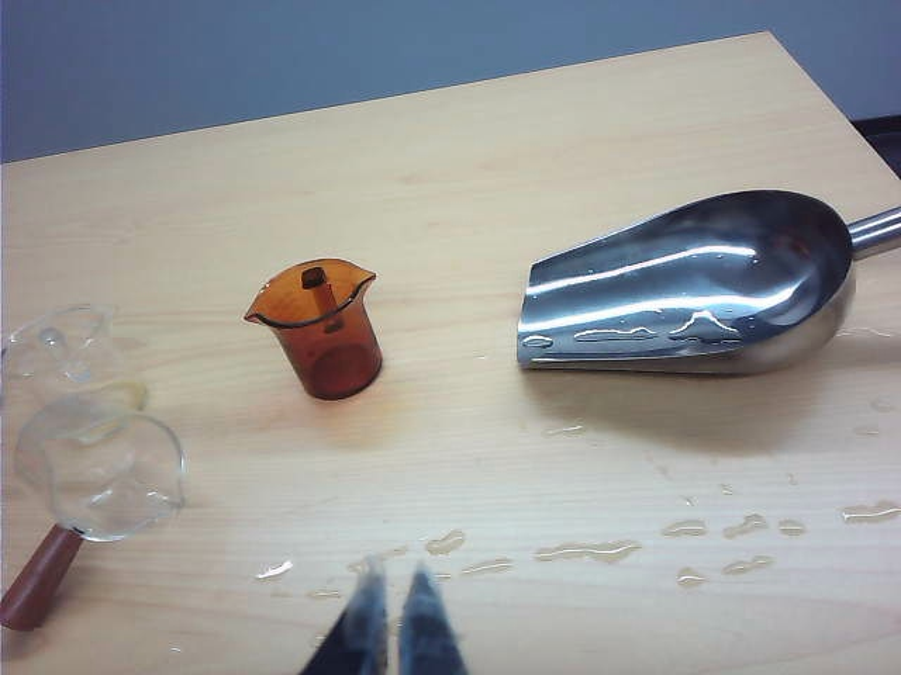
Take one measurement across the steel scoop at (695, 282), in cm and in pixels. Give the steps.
Physical span ≈ 16.5 cm
Edge pixels: (527, 282), (855, 282)
Span in the image = 855 - 527 = 328 px
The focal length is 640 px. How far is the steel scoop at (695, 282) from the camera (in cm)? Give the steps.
Depth = focal length × physical span / span in the image = 640 × 16.5 / 328 = 32.2 cm
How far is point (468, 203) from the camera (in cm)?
50.5
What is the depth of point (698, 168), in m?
0.478
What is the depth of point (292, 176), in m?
0.600
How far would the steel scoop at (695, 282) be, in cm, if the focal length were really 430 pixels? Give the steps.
Depth = focal length × physical span / span in the image = 430 × 16.5 / 328 = 21.6 cm
